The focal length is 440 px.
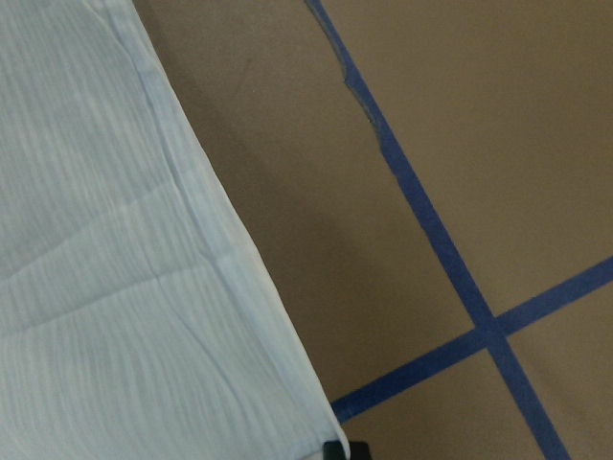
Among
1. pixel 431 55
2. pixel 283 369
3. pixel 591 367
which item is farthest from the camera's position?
pixel 431 55

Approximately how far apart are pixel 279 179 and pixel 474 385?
136mm

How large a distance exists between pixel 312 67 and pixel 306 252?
97 mm

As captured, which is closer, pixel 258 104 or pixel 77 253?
pixel 77 253

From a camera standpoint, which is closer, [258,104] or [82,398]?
[82,398]

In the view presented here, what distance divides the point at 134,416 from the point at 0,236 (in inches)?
4.14

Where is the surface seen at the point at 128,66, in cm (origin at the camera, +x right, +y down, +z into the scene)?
(-9.0, -8.2, 22.4)

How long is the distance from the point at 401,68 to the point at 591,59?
98 mm

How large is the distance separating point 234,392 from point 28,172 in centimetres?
14.3

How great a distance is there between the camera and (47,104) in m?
0.218

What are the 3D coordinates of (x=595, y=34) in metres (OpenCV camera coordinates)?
(0.150, -0.101, 0.230)

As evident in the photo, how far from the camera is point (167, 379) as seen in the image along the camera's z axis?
0.192 meters

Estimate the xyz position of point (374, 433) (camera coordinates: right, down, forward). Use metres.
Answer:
(0.031, 0.095, 0.204)

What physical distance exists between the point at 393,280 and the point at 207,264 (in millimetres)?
88

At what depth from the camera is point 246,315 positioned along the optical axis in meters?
0.192

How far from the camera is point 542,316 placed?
0.689 ft

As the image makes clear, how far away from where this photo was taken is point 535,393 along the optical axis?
0.205 meters

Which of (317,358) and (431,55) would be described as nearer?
(317,358)

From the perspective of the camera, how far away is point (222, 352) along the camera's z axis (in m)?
0.191

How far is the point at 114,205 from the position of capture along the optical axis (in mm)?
205

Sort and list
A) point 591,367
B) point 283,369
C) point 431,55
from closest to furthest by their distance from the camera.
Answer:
point 283,369 < point 591,367 < point 431,55

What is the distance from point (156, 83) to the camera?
219mm

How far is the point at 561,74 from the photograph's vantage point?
0.227 m
